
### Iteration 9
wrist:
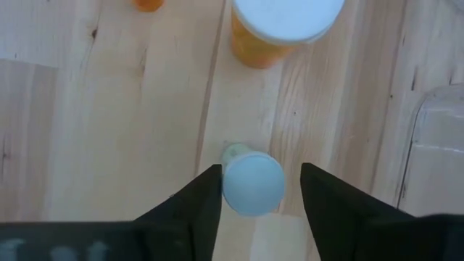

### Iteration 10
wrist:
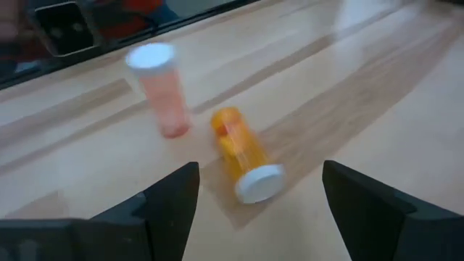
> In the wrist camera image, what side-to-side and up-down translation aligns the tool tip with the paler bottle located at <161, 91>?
left: 5.3 centimeters, up: 2.9 centimeters
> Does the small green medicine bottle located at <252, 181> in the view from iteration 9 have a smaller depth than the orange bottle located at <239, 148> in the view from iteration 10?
yes
